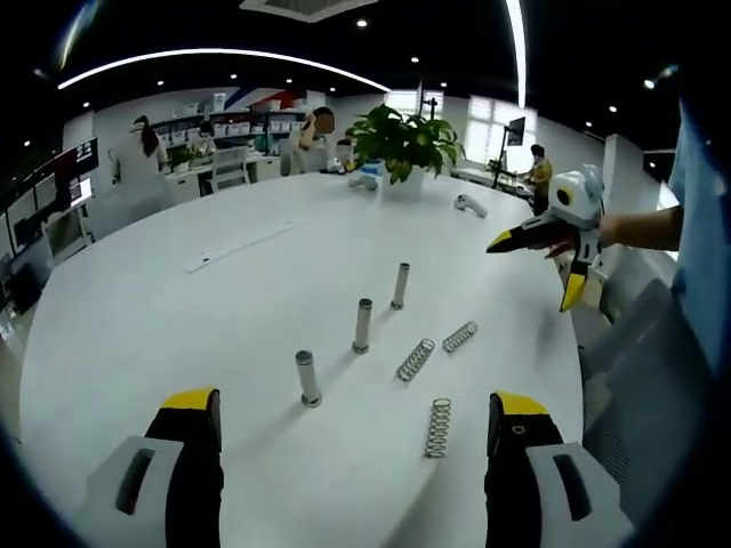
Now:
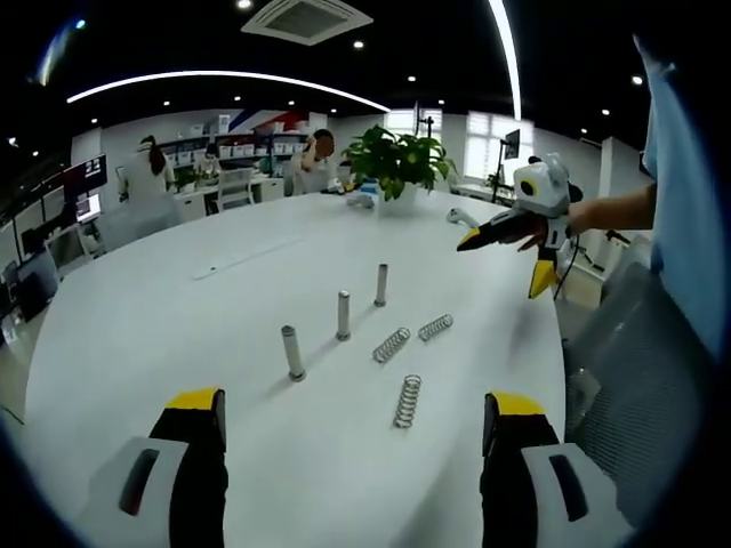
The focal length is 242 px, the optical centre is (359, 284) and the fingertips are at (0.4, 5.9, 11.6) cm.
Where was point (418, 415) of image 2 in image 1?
[448, 442]
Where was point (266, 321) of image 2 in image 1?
[270, 321]
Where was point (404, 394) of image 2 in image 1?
[434, 420]
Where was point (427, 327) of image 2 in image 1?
[452, 337]
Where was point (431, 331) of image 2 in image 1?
[455, 341]
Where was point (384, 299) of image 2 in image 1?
[402, 301]
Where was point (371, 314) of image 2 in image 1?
[389, 319]
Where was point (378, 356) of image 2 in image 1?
[403, 374]
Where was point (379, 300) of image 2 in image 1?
[397, 302]
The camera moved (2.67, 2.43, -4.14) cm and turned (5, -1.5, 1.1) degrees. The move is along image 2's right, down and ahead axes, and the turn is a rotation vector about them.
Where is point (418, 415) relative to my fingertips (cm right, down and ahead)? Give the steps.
Same point in image 1: (448, 442)
Lens distortion: too large to triangulate
Estimated depth ~ 18.0 cm
Right of the camera ~ 5.0 cm
Down from the camera ~ 11.2 cm
Offset = (right, down, depth) - fingertips = (5.0, 11.2, 18.0) - (0.4, 5.9, 11.6) = (4.6, 5.3, 6.4) cm
Would the fingertips close on that exact spot? no
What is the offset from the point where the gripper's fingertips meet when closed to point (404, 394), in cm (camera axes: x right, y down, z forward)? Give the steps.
Same point in image 1: (434, 420)
Lens distortion: too large to triangulate
Estimated depth ~ 19.5 cm
Right of the camera ~ 4.0 cm
Down from the camera ~ 9.8 cm
Offset = (right, down, depth) - fingertips = (4.0, 9.8, 19.5) - (0.4, 5.9, 11.6) = (3.6, 3.9, 7.9) cm
Would the fingertips close on that exact spot? no
